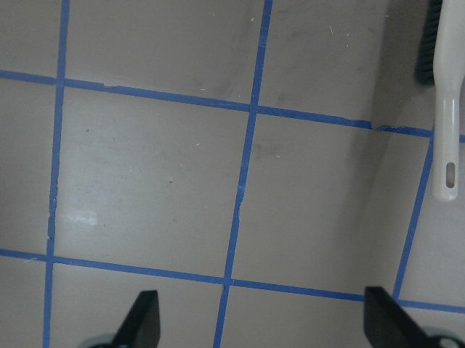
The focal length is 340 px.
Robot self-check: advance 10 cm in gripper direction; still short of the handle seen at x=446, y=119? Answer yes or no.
yes

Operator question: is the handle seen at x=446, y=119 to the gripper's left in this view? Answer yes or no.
no

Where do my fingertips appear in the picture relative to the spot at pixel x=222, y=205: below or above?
below

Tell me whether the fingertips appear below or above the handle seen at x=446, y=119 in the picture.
below

